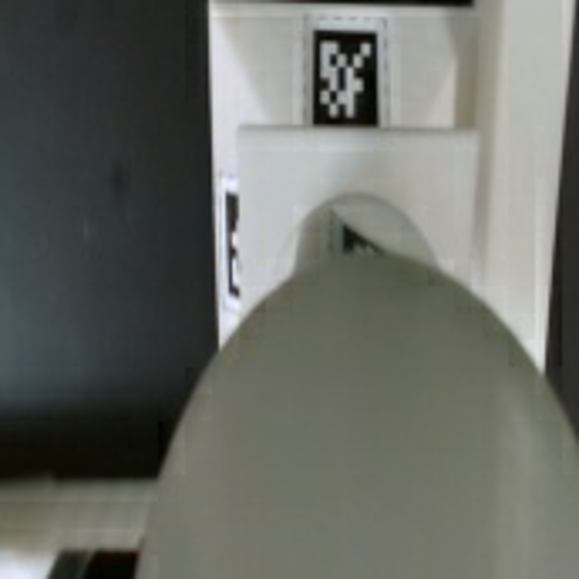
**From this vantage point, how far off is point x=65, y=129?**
around 0.187 meters

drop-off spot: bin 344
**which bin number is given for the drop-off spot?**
the drop-off spot is bin 344.

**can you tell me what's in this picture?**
a big, smooth grey rounded object fills the front, with a white box-like structure behind it that has black and white square-patterned markers on it, next to dark panels.

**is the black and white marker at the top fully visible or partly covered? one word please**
partly

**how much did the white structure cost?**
can't tell from the photo

